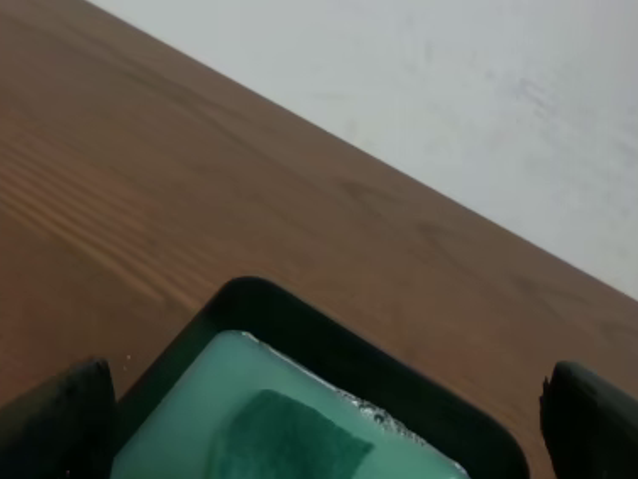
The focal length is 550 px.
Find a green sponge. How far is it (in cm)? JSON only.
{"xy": [286, 456], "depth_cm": 23.9}
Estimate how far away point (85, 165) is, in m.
0.395
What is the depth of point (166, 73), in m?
0.572
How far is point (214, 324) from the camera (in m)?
0.305
